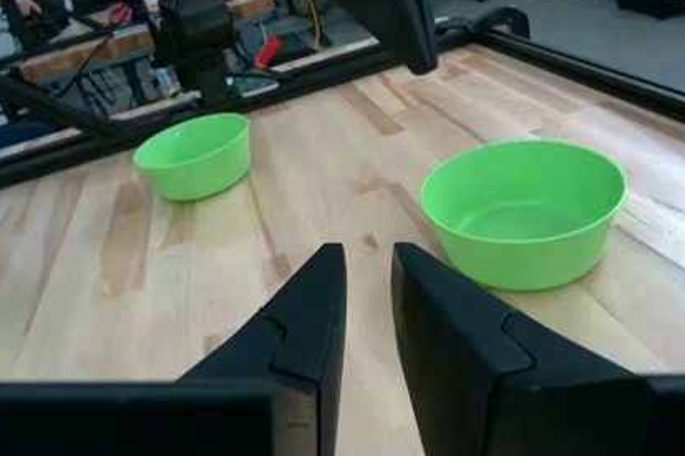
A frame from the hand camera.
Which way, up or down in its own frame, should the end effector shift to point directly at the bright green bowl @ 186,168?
down
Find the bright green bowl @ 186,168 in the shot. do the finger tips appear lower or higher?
lower
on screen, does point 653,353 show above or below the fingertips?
below
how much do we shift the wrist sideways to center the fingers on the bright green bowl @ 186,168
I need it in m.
left: 0.139 m
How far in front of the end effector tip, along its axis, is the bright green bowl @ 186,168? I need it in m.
roughly 0.369 m
